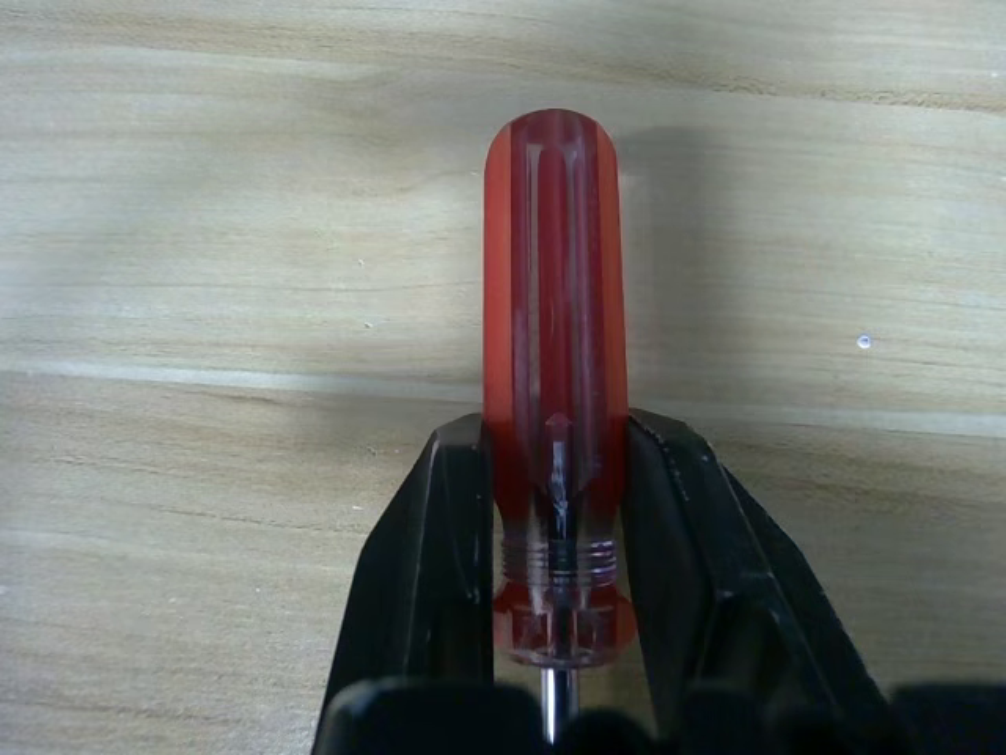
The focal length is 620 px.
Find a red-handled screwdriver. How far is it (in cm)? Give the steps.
Position in the image: (552, 408)
Endpoints: (549, 111), (562, 705)
Size in pixels = sqrt((562 - 549)**2 + (705 - 111)**2) = 594 px
Actual size ~ 9.1 cm
Depth = focal length * actual size / size in pixels = 620 * 9.1 / 594 = 9.5 cm
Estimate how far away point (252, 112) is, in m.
0.135
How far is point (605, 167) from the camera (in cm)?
10.1
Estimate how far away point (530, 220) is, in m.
0.096
